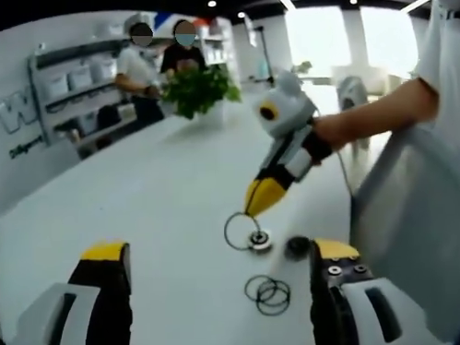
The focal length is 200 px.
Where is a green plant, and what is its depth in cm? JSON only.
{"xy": [194, 89], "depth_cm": 83.9}
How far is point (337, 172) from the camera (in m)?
0.41
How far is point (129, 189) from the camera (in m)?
0.54
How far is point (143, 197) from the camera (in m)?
0.49
